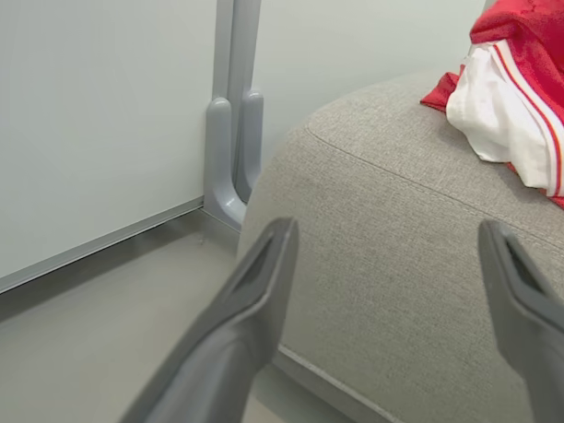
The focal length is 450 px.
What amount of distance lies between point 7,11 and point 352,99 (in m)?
0.31

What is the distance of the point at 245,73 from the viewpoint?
68.2 centimetres

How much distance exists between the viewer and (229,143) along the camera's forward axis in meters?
0.70

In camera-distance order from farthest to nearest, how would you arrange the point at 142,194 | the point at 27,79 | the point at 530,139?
the point at 142,194 > the point at 27,79 > the point at 530,139

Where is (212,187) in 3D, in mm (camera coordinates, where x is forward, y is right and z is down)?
(722, -102, -37)

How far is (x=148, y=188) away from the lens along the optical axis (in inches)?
25.49

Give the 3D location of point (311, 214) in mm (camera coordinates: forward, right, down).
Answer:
(384, 26, 2)

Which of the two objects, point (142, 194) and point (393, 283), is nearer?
point (393, 283)

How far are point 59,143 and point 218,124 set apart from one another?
214mm

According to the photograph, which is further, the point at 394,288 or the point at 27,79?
the point at 27,79

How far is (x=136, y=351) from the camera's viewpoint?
1.900ft

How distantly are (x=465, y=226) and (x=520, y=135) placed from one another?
8.0 cm

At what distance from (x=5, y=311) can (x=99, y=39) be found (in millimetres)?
352

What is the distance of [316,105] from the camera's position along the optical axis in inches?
33.90

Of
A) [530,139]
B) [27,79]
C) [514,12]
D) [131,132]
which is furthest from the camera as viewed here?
[131,132]

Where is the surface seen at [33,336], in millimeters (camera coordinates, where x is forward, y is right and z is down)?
(583, -285, 146)

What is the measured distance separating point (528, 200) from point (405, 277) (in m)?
0.11

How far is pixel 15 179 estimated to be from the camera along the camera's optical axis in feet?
1.67

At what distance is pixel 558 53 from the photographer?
32.4 cm

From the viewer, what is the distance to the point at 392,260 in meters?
0.34

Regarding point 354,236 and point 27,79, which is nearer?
point 354,236

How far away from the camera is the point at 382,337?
1.201 feet

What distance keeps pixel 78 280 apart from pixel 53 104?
0.27 meters
